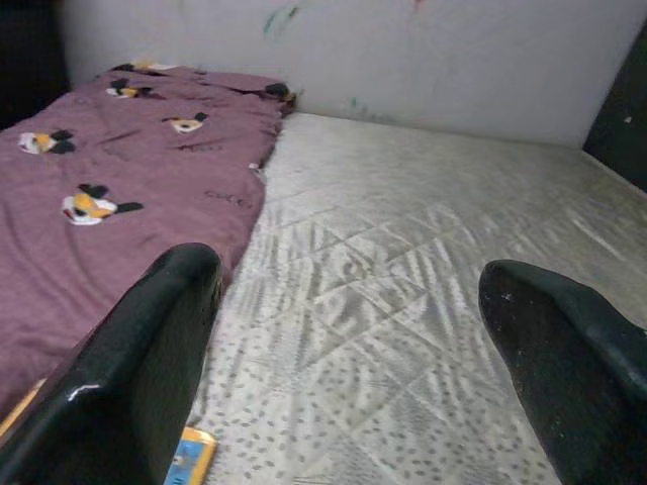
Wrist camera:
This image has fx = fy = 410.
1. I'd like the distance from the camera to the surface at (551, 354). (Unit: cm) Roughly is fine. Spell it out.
seven centimetres
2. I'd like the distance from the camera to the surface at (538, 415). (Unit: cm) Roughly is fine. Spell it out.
eight centimetres
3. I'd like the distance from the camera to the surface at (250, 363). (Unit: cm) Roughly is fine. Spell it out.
fifty-one centimetres
